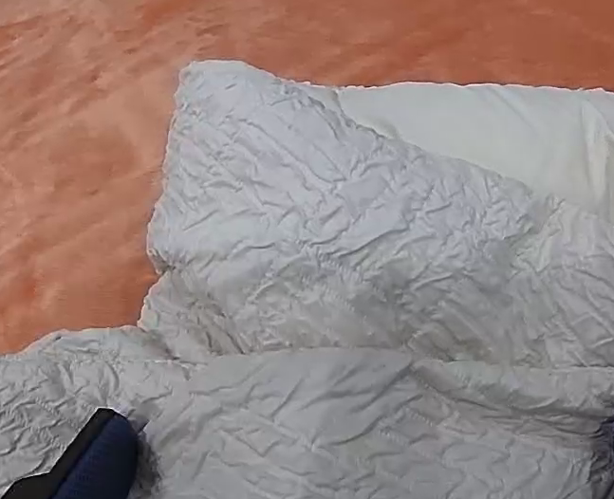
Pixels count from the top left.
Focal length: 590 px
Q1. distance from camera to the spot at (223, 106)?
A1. 0.128 metres.

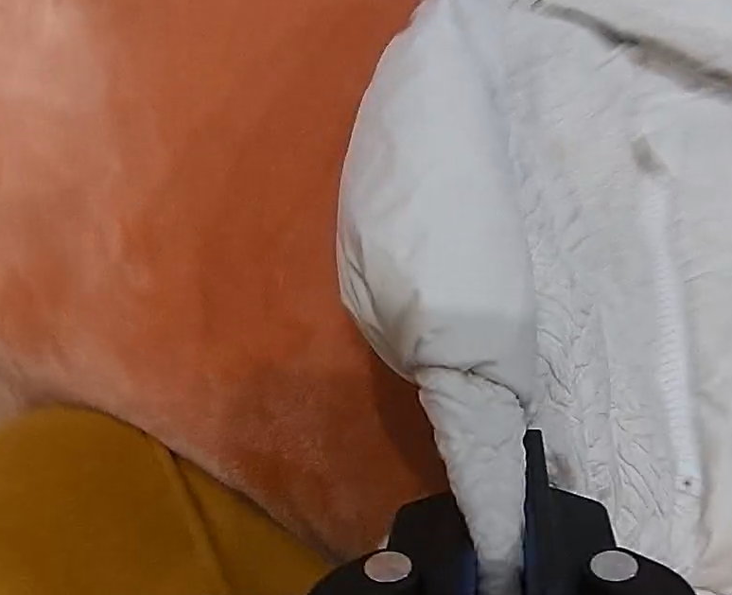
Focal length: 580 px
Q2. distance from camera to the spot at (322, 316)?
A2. 0.222 metres.

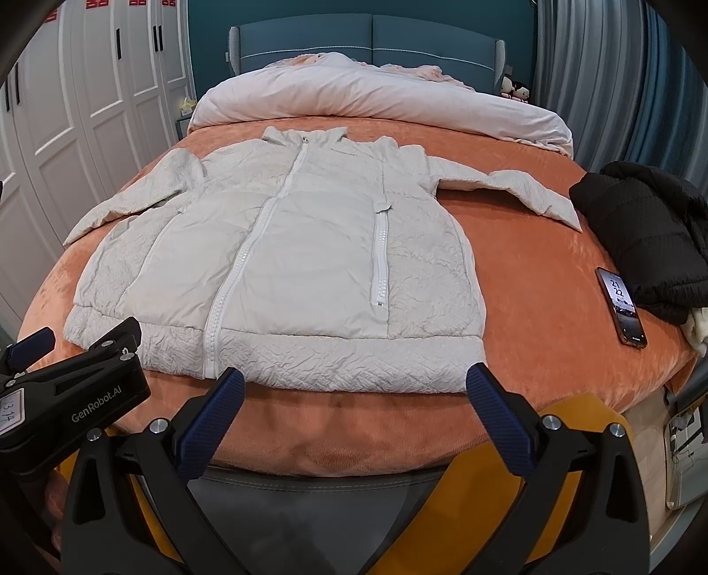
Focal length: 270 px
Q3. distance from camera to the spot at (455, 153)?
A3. 0.683 metres.

